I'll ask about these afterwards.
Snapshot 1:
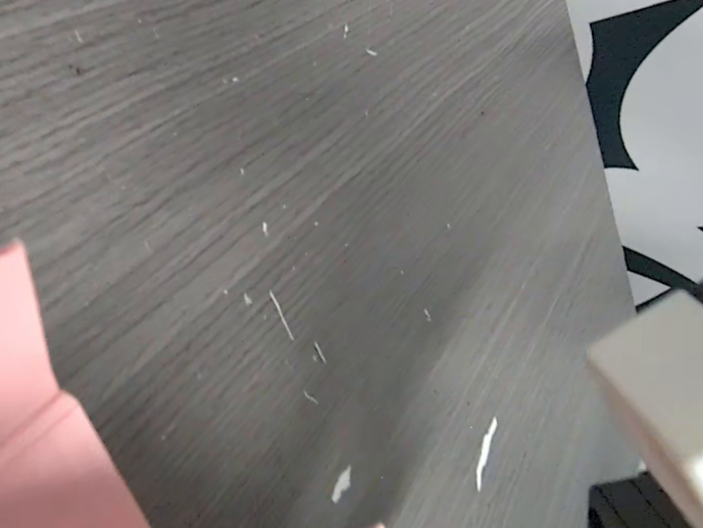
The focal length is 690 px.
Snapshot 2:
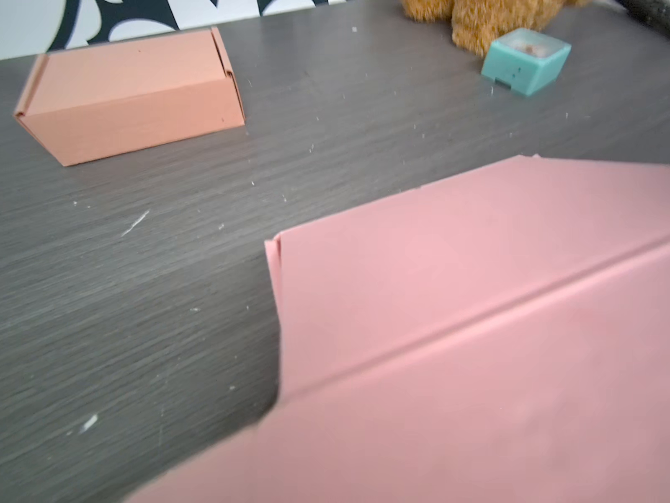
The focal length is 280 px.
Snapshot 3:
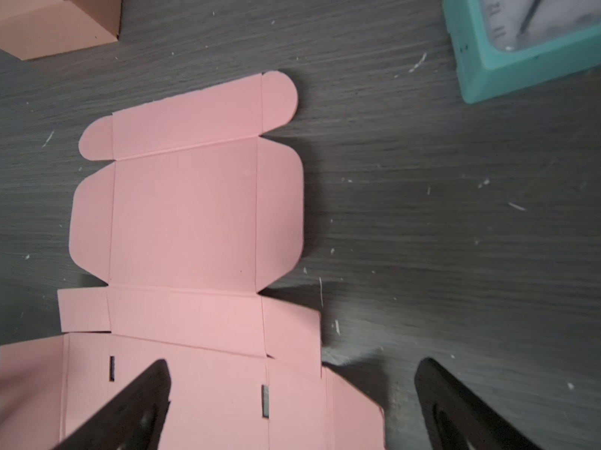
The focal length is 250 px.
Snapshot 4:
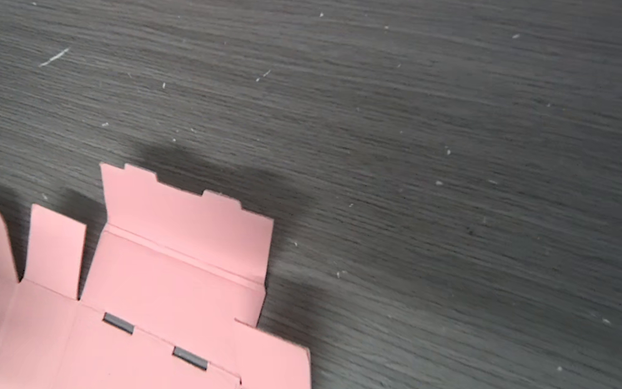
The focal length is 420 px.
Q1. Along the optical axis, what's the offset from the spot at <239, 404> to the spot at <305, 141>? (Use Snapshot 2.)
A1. Something like 10.7 cm.

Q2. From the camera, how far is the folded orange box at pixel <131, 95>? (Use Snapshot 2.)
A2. Close to 22.0 cm.

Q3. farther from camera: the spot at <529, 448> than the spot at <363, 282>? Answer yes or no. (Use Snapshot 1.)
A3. yes

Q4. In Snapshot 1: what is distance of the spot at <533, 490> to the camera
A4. Maybe 36.3 cm.

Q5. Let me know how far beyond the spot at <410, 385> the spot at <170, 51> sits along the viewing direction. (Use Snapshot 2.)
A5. The spot at <170, 51> is 13.2 cm farther back.

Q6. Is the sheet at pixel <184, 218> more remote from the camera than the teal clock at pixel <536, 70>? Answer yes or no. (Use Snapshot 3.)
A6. yes

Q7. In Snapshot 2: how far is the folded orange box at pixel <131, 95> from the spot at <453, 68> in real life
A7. Best guess: 31.8 cm.

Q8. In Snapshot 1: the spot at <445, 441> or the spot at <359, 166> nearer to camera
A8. Closer: the spot at <359, 166>

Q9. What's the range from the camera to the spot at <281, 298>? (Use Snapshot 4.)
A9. It's roughly 21.0 cm from the lens.

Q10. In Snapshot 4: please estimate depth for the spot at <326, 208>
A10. That's 21.6 cm.

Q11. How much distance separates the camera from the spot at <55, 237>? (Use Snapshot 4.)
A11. 20.9 cm.

